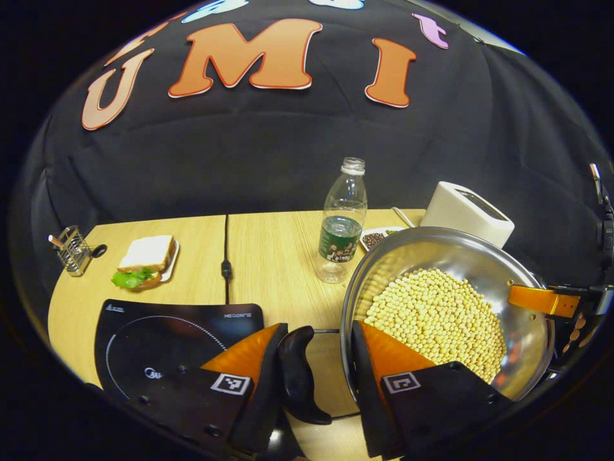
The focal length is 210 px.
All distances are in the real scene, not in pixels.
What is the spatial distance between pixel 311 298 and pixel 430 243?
0.204m

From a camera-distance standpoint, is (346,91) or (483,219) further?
(346,91)

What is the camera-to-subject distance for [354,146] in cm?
51.5

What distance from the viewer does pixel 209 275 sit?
331 millimetres

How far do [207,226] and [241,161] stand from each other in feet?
0.677

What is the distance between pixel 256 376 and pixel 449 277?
0.869ft

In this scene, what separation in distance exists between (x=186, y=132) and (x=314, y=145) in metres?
0.332

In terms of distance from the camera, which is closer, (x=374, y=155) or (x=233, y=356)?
(x=233, y=356)

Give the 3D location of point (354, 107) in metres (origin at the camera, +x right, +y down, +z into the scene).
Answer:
(0.117, -0.358, 0.425)

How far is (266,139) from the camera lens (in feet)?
1.470

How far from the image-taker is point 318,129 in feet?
1.489

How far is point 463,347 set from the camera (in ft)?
0.433

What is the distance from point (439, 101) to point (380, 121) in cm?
25.4

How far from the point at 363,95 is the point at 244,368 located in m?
0.600

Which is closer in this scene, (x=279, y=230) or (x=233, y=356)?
(x=233, y=356)

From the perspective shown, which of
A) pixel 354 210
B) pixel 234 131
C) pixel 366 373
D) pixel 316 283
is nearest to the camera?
pixel 366 373

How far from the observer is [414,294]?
0.664 feet

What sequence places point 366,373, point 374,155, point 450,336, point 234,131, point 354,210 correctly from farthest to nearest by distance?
point 374,155
point 234,131
point 354,210
point 450,336
point 366,373

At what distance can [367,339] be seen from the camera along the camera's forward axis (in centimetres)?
10.7

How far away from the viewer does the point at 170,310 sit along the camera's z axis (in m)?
0.215

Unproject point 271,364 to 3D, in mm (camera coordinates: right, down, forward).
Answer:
(-19, 77, 82)

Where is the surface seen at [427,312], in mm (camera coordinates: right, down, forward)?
(132, 103, 180)

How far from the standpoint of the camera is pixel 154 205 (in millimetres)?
492
